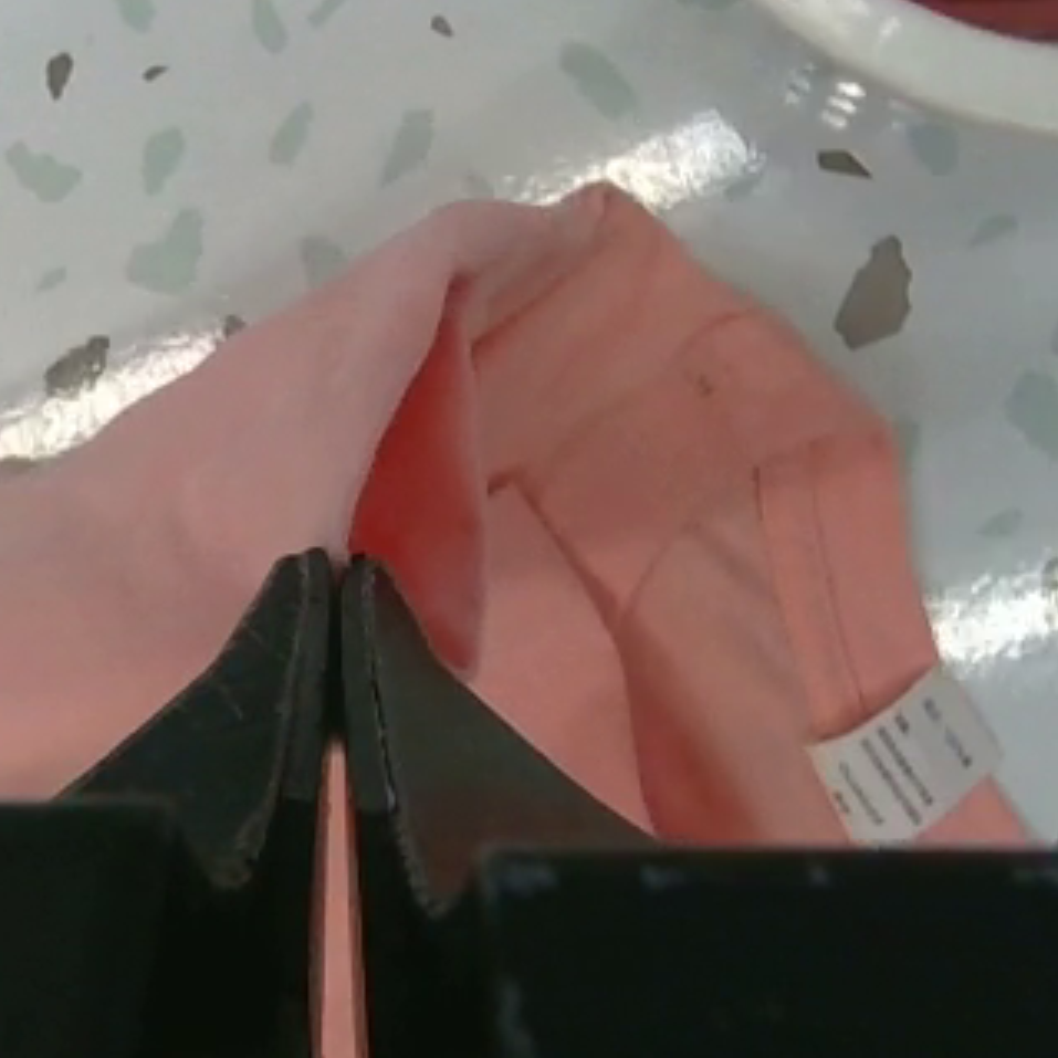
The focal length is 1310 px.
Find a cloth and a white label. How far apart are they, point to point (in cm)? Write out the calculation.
Cloth: at (628, 505), depth ≈ 26.9 cm
White label: at (900, 771), depth ≈ 26.6 cm
Gap in the image plane ≈ 7.8 cm
Depth gap = 26.9 − 26.6 = 0.3 cm
Total distance = √(gap in the image plane² + depth gap²) = √(7.8² + 0.3²) = 7.8 cm
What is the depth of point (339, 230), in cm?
28.3
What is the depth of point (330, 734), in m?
0.100
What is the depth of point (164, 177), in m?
0.292
